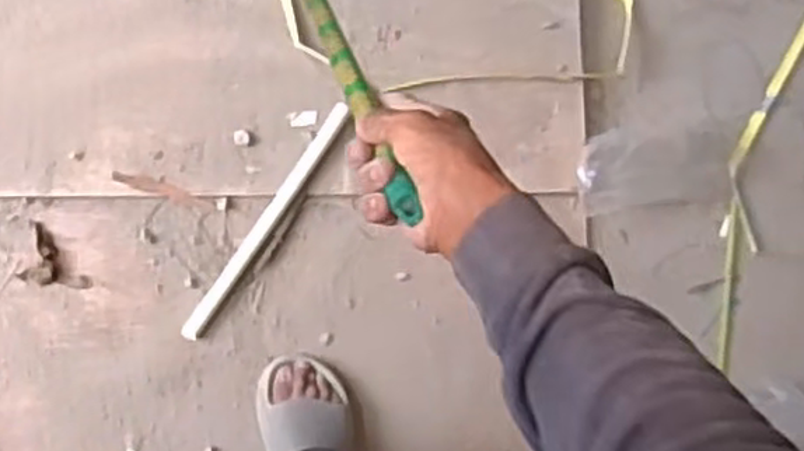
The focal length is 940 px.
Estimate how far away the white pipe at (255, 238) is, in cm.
123.9
